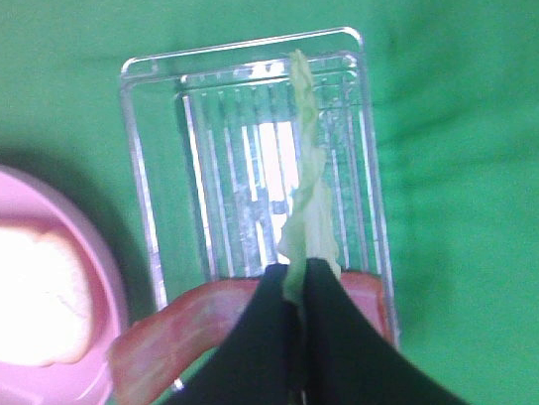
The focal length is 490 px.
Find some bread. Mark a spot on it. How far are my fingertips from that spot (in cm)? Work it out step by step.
Where the fingertips would meet: at (287, 297), depth ≈ 12.0 cm
Bread: at (31, 293), depth ≈ 32.7 cm
Forward = object depth - fingertip depth = 32.7 - 12.0 = 20.7 cm
Right of the fingertips ≈ -16.8 cm
Down from the fingertips ≈ 5.0 cm
Distance = sqrt(forward^2 + right^2 + down^2) = sqrt(20.7^2 + (-16.8)^2 + 5.0^2) = 27.1 cm
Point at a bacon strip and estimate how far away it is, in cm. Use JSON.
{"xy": [150, 355], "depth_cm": 26.8}
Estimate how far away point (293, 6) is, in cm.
28.6
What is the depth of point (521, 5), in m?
0.260
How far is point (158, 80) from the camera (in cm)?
31.0
